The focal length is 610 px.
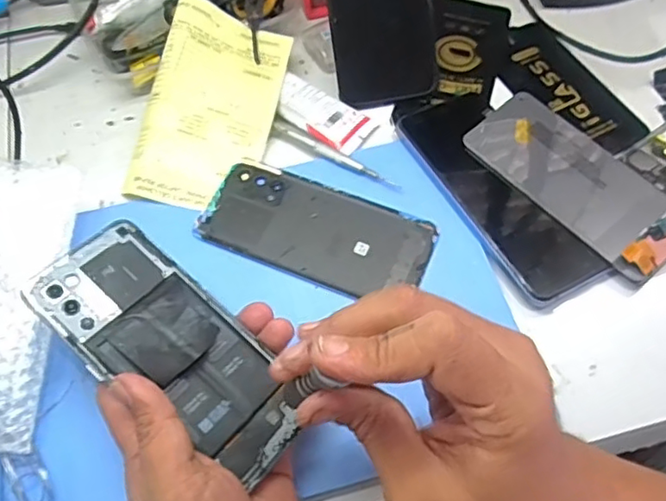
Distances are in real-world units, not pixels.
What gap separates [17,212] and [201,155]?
0.409 feet

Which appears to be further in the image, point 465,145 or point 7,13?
point 7,13

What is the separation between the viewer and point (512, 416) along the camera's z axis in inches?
8.59

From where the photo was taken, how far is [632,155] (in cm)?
44.3

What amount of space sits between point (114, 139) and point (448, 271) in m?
0.271

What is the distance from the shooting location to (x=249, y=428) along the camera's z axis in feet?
1.036

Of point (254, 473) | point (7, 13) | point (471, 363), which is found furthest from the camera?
point (7, 13)

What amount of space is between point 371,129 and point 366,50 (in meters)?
0.059

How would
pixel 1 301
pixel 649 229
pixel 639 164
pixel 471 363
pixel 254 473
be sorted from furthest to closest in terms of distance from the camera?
pixel 639 164, pixel 649 229, pixel 1 301, pixel 254 473, pixel 471 363

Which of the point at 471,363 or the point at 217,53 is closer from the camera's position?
the point at 471,363

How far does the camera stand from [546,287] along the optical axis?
38.4 cm

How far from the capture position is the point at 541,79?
493 millimetres

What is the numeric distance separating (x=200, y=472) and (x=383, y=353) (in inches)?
4.60

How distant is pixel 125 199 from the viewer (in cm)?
44.1

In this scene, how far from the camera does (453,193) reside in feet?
1.371

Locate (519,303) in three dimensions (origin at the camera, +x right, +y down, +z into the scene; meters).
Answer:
(0.119, 0.034, 0.391)

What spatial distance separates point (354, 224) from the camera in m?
0.414

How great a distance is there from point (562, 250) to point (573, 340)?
59mm

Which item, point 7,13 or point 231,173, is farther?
point 7,13

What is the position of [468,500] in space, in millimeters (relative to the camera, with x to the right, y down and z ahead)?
(52, 95, 234)

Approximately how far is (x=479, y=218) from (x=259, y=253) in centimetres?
14.8

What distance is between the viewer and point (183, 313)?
332 mm

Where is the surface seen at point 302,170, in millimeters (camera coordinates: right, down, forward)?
(-22, -57, 437)
